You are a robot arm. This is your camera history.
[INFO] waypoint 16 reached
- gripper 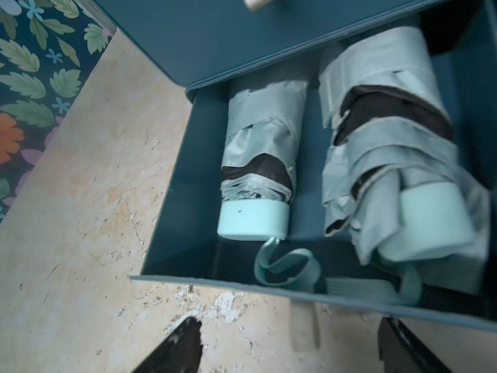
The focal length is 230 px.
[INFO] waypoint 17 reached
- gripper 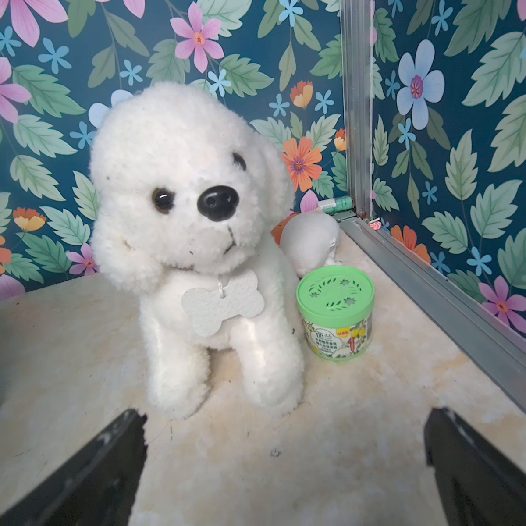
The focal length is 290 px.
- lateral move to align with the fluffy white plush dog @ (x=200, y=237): left by 4.3 centimeters
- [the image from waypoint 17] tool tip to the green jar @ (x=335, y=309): 15.1 centimeters
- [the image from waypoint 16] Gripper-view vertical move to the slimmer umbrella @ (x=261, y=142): up
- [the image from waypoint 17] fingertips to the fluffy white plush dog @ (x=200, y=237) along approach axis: 8.5 centimeters
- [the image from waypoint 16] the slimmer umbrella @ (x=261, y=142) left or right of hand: left
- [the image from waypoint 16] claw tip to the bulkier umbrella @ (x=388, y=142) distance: 8.6 centimeters
